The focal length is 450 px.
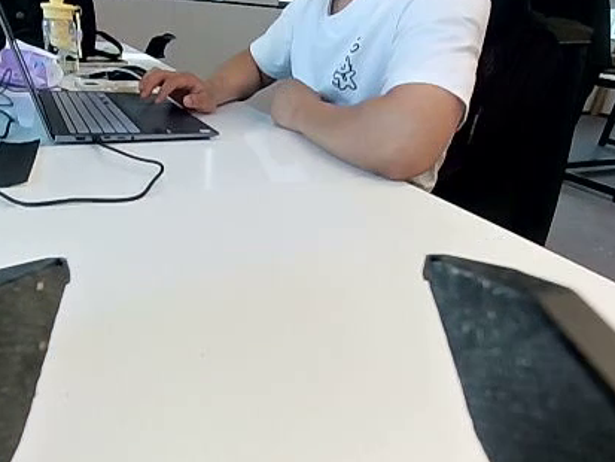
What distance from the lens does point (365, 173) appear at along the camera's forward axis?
62.9cm

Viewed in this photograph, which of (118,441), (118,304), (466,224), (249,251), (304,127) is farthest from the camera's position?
(304,127)

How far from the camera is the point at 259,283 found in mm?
346

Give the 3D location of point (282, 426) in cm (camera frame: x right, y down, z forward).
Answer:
(-1.3, 10.0, 22.9)

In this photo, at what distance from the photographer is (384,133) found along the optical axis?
1.942ft

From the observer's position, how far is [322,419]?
9.35 inches

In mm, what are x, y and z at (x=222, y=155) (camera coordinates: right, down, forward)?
(-118, -104, 618)

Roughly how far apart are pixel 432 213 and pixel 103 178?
37.3 centimetres

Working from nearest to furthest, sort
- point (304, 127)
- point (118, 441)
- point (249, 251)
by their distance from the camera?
point (118, 441) → point (249, 251) → point (304, 127)

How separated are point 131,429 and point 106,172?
37.1 cm

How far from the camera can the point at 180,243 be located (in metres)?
0.39

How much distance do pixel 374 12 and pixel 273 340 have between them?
586 mm

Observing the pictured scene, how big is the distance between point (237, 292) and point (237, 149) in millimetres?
368

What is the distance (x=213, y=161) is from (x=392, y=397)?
0.42 meters

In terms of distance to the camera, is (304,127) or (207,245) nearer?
(207,245)

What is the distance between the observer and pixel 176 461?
7.91 inches

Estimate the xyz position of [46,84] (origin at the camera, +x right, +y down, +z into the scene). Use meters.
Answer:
(-0.509, -0.288, 0.848)

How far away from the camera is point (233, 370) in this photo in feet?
0.85

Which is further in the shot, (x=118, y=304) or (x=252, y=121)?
(x=252, y=121)

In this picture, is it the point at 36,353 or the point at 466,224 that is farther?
the point at 466,224

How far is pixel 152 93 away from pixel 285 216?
52.5 cm

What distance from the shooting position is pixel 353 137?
624 mm

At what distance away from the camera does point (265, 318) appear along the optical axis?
308 mm
